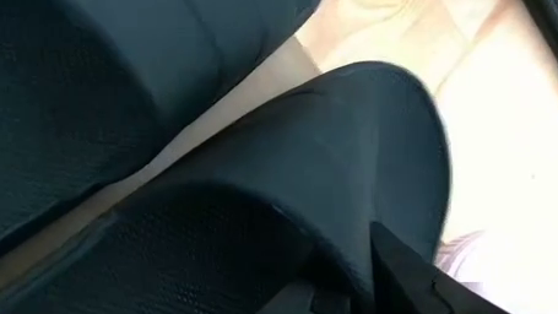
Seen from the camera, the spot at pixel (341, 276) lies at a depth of 7.0 cm.
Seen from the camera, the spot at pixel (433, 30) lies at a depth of 29.3 cm.
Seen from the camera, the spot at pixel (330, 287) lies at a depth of 6.6 cm.
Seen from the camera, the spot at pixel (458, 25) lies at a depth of 31.2 cm.
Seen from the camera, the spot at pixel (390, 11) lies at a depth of 27.3 cm.
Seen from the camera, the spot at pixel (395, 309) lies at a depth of 6.8 cm.
